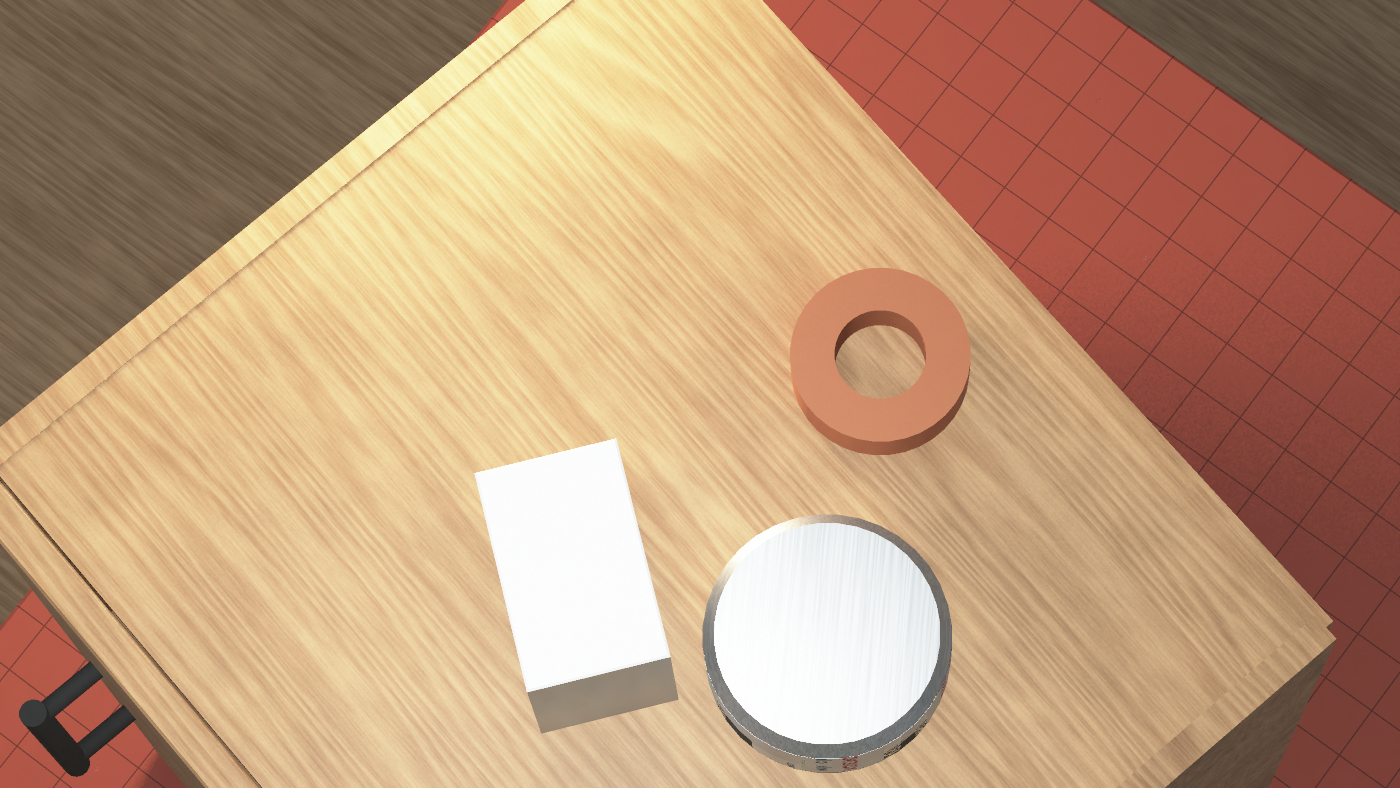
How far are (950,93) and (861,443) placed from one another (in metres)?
0.597

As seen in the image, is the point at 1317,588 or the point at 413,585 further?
the point at 1317,588

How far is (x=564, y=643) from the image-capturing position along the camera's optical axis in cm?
156.0

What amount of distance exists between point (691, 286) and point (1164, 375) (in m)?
0.547

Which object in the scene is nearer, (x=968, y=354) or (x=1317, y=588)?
(x=968, y=354)

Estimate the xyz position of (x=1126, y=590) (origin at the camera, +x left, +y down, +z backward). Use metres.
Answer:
(-0.148, 0.068, -1.632)

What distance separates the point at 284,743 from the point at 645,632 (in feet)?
0.489

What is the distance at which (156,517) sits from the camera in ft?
5.416

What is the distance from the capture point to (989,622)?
163.1 centimetres

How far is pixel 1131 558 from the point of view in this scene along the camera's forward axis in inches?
64.38

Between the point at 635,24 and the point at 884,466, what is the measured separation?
187mm

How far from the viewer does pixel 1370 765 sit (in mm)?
2117

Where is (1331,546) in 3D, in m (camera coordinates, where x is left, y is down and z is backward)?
(-0.288, 0.070, -2.144)

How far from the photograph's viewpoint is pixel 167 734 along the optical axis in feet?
5.349

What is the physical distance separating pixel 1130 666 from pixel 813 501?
0.408ft

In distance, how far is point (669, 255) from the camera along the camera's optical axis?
1.670 metres

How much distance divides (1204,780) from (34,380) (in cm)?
138.6

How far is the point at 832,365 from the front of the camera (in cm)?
163.7

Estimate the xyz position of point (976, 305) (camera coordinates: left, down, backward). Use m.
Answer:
(-0.098, -0.031, -1.661)

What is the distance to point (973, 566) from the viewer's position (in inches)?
64.42
